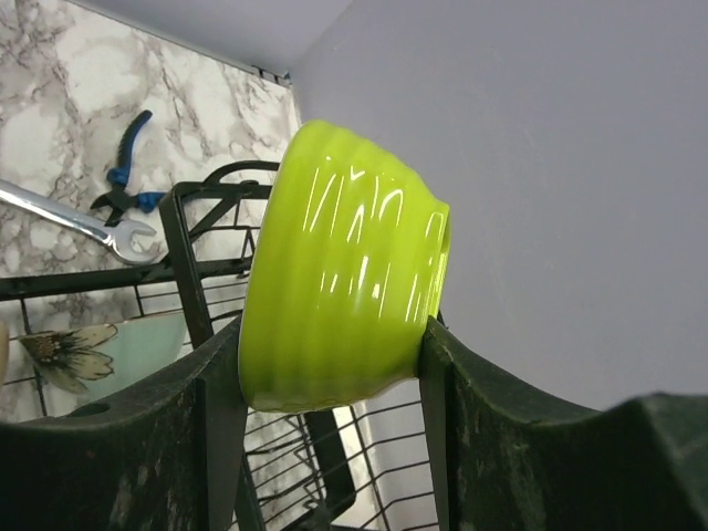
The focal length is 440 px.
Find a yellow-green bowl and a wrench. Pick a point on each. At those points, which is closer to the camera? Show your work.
Yellow-green bowl: at (350, 260), depth: about 11.8 cm
Wrench: at (116, 238), depth: about 43.6 cm
Comparison: 11.8 < 43.6
Answer: yellow-green bowl
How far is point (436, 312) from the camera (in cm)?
13.8
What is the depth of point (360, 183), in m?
0.122
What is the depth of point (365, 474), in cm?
56.6
